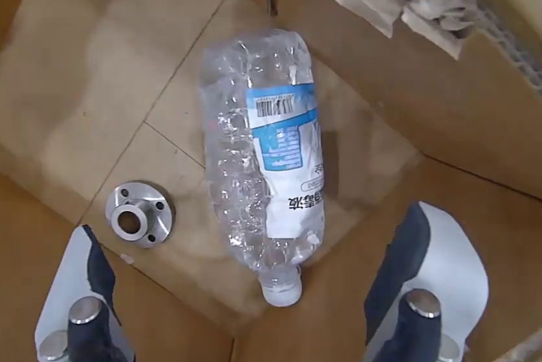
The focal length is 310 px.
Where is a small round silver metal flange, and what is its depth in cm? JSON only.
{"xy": [140, 216], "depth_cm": 24.4}
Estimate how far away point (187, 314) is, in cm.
27.3
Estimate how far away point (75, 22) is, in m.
0.216
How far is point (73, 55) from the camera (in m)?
0.223
